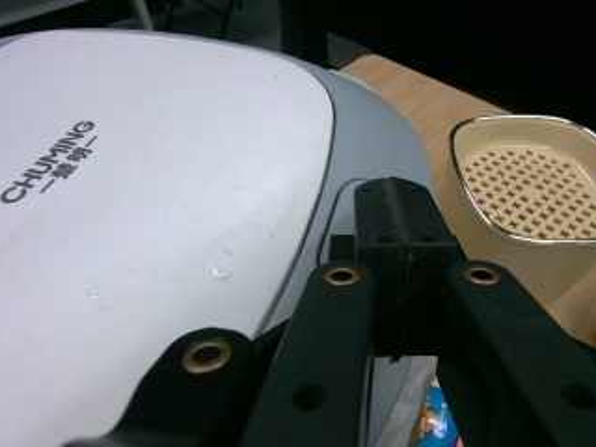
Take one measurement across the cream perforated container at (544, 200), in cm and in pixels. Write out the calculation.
Real size ≈ 15.3 cm
Opposite edges: (472, 119), (591, 266)
Size in pixels = √((591 - 472)² + (266 - 119)²) = 189 px
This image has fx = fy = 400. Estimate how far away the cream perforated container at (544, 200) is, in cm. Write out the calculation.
Distance from the camera = focal length × real size / size in pixels = 400 × 15.3 / 189 = 32.4 cm
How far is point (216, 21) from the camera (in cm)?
192.5
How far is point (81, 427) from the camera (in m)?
0.082
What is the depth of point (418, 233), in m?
0.087
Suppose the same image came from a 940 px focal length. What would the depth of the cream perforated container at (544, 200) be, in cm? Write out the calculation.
Distance from the camera = focal length × real size / size in pixels = 940 × 15.3 / 189 = 76.1 cm
